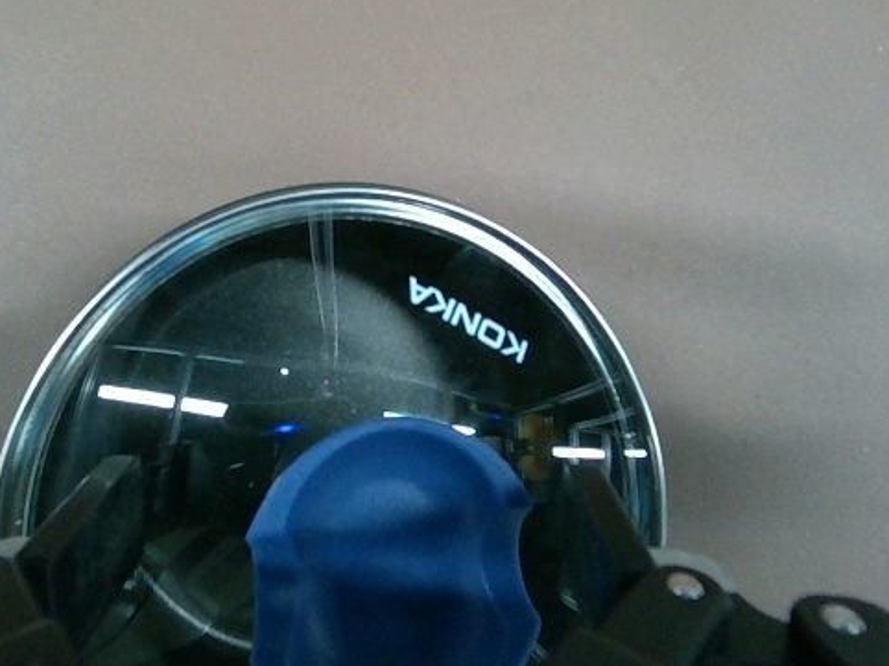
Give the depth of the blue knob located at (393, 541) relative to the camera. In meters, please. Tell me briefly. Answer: Depth: 0.148 m.
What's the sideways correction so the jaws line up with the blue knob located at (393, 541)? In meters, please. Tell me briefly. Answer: Should be 0.009 m right.
